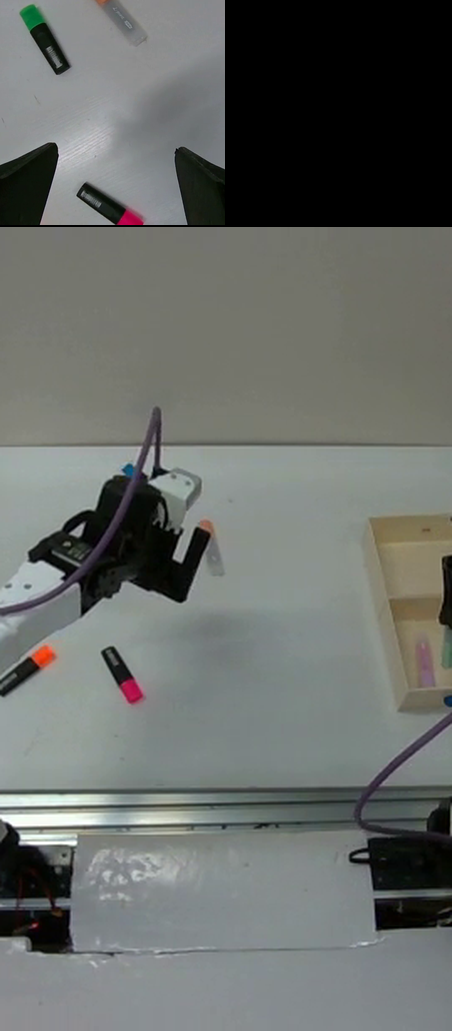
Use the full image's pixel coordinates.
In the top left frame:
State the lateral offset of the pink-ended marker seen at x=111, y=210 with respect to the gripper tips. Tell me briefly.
Roughly 1.2 cm left for the pink-ended marker seen at x=111, y=210.

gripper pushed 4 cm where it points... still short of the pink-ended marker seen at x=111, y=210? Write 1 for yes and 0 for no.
0

